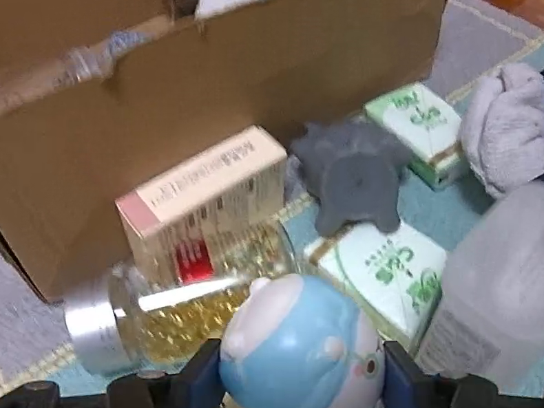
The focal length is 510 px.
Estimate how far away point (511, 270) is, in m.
0.15
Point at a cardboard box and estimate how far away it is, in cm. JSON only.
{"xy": [43, 173], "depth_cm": 17.8}
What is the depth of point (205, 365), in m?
0.12
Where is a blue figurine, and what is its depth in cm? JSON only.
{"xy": [304, 364], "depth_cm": 11.7}
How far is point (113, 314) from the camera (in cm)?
18.1
